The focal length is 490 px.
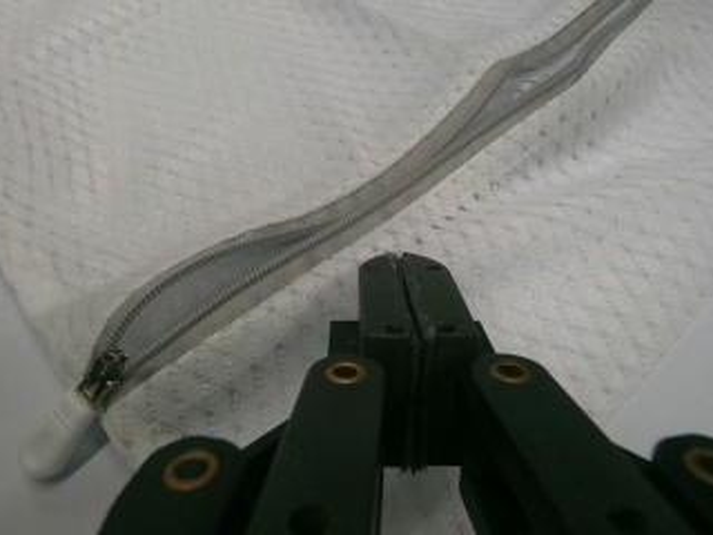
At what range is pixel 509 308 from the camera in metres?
0.10

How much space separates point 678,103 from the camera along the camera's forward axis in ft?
0.49

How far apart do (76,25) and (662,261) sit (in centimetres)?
20.7

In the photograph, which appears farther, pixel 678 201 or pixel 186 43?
pixel 186 43

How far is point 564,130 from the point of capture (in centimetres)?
14.0

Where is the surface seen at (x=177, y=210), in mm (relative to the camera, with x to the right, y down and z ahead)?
(-49, -16, 132)

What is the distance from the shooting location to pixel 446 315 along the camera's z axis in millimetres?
81

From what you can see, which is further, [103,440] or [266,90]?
[266,90]

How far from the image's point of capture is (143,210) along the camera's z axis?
0.13 meters

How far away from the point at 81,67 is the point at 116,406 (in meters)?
0.13

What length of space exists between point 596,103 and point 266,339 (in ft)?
0.39

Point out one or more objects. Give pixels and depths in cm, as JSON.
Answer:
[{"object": "zipper", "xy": [321, 239], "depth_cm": 10.6}]

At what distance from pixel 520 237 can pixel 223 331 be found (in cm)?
7.0

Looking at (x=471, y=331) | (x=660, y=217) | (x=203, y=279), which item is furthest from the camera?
(x=660, y=217)

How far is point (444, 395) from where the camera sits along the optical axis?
0.252ft

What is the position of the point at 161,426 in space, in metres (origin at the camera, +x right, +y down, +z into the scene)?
(-0.034, 0.028, 0.084)

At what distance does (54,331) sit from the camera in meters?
0.11

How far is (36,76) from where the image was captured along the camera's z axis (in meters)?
0.16
